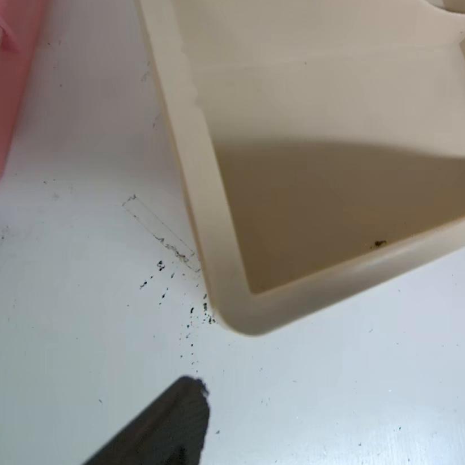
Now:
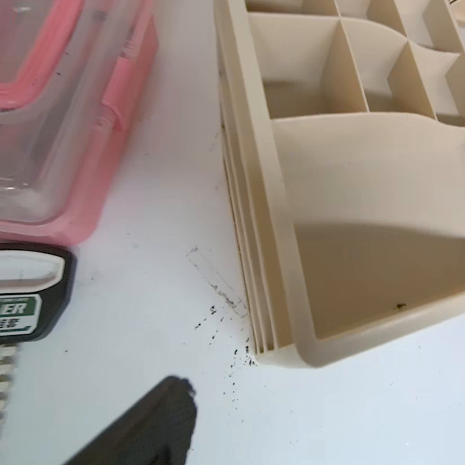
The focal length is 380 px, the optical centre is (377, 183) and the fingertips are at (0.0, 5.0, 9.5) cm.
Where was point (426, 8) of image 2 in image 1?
out of view
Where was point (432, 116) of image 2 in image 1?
out of view
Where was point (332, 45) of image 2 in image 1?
out of view
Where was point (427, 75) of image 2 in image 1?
out of view
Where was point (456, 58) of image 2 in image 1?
out of view
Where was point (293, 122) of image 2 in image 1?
out of view
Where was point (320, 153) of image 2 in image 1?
[258, 42]
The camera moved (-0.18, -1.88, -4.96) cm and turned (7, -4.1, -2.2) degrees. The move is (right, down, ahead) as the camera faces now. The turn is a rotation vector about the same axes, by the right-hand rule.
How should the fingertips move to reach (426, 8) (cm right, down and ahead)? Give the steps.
Same point in image 1: out of view, so can't triangulate
Depth ~ 27.8 cm
Right of the camera ~ 3.6 cm
Down from the camera ~ -12.0 cm
Offset = (right, down, depth) - fingertips = (3.6, -12.0, 27.8) - (0.0, 5.0, 9.5) = (3.6, -17.0, 18.3) cm
Between the fingers? no
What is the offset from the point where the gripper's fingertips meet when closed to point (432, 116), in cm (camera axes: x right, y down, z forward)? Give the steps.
Same point in image 1: out of view, so can't triangulate
Depth ~ 22.0 cm
Right of the camera ~ 3.2 cm
Down from the camera ~ -3.6 cm
Offset = (right, down, depth) - fingertips = (3.2, -3.6, 22.0) - (0.0, 5.0, 9.5) = (3.2, -8.6, 12.5) cm
Between the fingers? no
